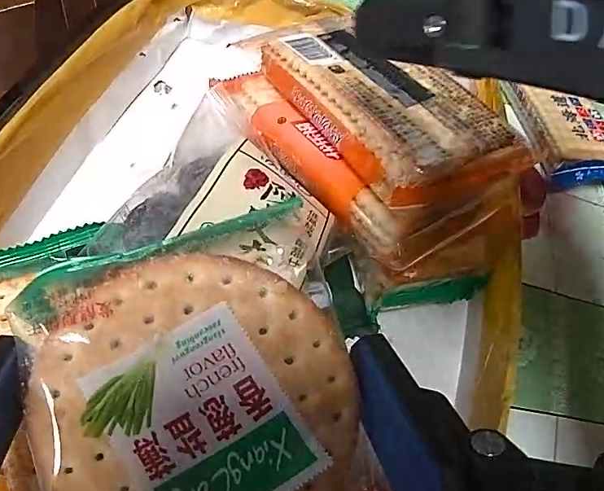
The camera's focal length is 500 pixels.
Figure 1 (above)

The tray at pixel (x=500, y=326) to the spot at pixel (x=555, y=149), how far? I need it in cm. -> 13.0 cm
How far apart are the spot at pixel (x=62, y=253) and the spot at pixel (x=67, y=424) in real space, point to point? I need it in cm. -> 6.6 cm
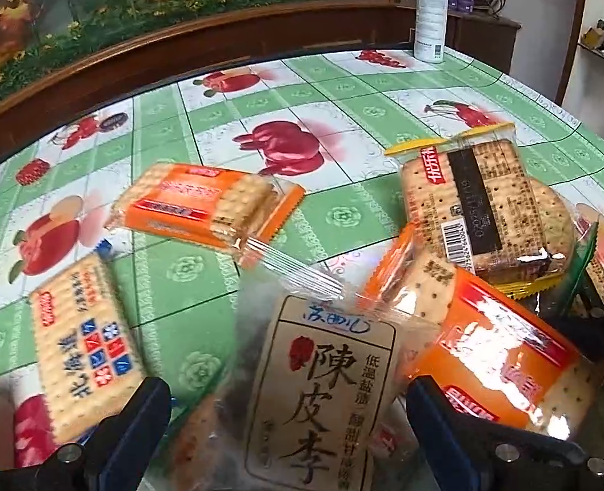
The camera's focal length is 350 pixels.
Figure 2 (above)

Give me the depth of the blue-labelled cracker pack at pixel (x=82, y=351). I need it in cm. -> 13.8 cm
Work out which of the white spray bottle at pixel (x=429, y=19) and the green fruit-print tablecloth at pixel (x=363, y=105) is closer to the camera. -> the green fruit-print tablecloth
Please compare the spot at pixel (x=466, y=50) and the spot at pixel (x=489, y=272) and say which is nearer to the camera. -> the spot at pixel (x=489, y=272)
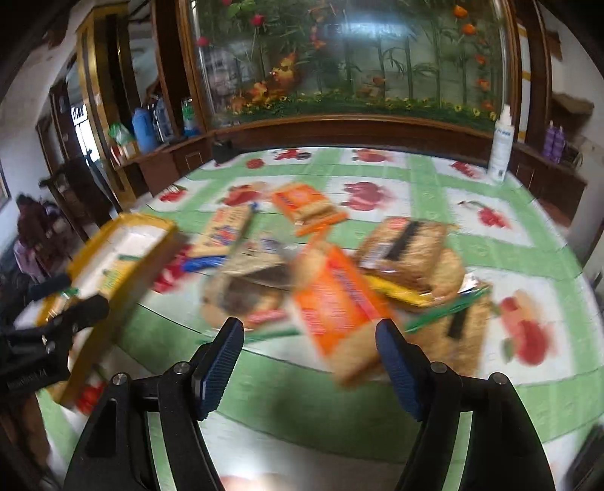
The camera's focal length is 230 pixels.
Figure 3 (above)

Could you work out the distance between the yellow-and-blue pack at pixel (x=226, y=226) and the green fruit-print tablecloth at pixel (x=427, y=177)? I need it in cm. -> 34.7 cm
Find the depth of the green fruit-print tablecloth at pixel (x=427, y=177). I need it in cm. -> 36.3 cm
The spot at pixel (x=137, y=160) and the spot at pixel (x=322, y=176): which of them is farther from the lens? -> the spot at pixel (x=137, y=160)
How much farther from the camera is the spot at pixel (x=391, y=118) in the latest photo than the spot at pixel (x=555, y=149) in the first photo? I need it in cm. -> 66.7 cm
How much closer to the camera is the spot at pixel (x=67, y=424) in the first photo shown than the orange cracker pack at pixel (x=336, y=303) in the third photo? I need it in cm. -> 6.4 cm
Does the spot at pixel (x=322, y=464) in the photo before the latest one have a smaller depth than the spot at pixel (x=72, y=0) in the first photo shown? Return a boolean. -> true
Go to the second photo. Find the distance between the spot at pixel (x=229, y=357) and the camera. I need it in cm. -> 15.5 cm
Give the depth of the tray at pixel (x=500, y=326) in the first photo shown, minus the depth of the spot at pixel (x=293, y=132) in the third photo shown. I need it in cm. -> -92.8 cm
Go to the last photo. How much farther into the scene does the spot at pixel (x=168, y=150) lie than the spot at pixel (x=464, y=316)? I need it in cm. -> 99.2 cm
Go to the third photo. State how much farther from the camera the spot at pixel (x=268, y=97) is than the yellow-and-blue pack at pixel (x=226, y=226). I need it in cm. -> 74.2 cm
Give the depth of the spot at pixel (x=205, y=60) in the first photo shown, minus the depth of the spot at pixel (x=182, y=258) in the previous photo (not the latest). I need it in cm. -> 6.4 cm
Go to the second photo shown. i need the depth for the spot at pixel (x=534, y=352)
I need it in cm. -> 10.7 cm
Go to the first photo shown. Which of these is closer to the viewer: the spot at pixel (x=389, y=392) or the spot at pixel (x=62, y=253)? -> the spot at pixel (x=389, y=392)
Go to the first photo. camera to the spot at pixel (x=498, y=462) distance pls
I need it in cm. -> 7.6 cm
